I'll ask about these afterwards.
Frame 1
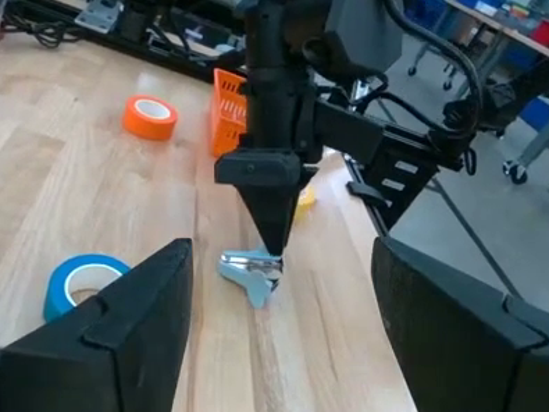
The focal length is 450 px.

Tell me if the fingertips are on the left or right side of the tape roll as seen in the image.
right
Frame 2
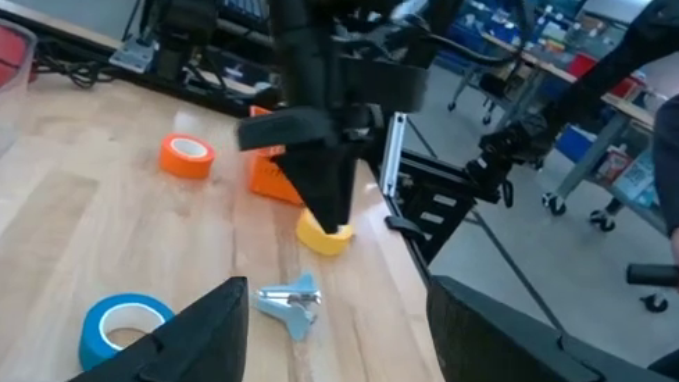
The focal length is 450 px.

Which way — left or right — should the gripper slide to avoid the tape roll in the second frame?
right
